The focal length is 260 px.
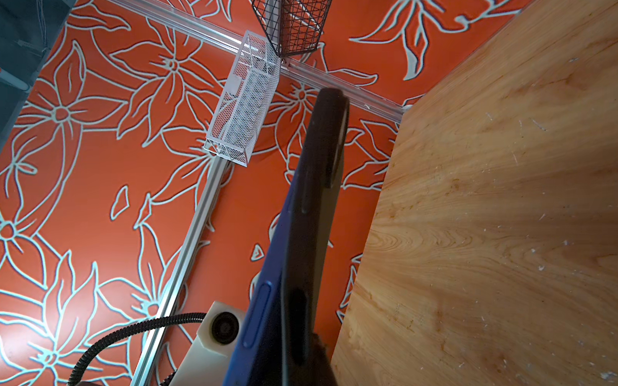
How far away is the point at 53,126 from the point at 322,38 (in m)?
0.704

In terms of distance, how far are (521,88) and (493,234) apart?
182mm

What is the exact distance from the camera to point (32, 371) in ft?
1.854

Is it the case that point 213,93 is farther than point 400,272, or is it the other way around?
point 213,93

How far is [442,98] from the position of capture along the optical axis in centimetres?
53.3

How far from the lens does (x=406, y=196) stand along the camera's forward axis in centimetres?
53.6

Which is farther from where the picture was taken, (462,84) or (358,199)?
(358,199)

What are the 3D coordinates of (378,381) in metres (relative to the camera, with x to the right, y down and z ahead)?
(0.110, 0.283, 0.409)

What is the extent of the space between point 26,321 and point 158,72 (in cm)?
65.5

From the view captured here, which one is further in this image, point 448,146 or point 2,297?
point 2,297

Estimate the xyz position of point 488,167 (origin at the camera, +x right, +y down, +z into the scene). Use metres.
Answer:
(0.232, -0.031, 0.344)

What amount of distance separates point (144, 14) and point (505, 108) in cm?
86.5

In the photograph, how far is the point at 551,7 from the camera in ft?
1.107

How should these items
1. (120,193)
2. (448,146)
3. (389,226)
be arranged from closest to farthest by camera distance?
(448,146) → (389,226) → (120,193)

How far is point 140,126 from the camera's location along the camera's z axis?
0.665 metres

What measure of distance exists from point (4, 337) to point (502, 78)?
1107 mm

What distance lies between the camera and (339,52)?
644mm

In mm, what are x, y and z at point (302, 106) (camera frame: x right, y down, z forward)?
(-21, -231, 744)

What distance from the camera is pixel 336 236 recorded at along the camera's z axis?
0.712 meters

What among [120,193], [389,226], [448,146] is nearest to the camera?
[448,146]

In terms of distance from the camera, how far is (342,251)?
709 mm

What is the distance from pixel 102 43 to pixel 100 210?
419 millimetres

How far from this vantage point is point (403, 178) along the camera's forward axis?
582mm
